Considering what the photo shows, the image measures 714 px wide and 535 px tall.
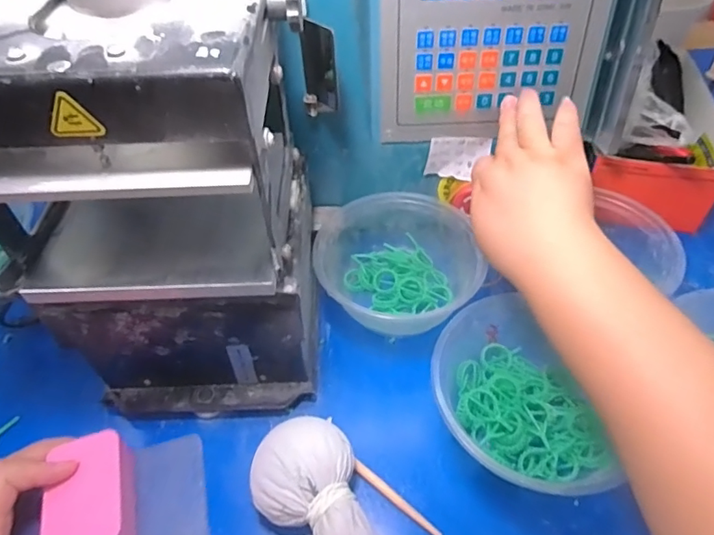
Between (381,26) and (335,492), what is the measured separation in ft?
1.02

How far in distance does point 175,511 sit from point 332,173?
10.90 inches

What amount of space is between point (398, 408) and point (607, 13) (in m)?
0.32

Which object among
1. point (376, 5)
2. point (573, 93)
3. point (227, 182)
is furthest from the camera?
point (573, 93)

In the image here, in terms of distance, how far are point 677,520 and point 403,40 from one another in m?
0.32

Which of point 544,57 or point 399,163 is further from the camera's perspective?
point 399,163

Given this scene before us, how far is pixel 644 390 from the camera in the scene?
24.3 cm

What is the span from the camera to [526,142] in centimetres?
34.0

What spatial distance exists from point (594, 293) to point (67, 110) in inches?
10.14

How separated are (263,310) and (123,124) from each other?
0.463ft

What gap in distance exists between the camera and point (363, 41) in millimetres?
358

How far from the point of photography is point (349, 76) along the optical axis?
0.37 metres

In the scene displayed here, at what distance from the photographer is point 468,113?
40.1 centimetres

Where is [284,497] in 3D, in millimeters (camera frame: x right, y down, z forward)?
(-44, 137, 313)

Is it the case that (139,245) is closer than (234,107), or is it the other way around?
(234,107)

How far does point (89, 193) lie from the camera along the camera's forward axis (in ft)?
0.73

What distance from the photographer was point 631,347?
24.9 cm

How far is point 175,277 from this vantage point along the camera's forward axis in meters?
0.28

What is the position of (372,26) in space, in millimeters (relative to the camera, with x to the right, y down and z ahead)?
(11, -171, 358)

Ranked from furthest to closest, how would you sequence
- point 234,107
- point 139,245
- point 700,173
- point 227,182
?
point 700,173
point 139,245
point 227,182
point 234,107

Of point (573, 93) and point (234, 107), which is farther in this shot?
point (573, 93)

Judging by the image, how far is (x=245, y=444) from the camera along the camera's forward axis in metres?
0.37

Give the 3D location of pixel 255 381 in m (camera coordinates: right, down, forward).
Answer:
(-0.075, 0.084, 0.382)
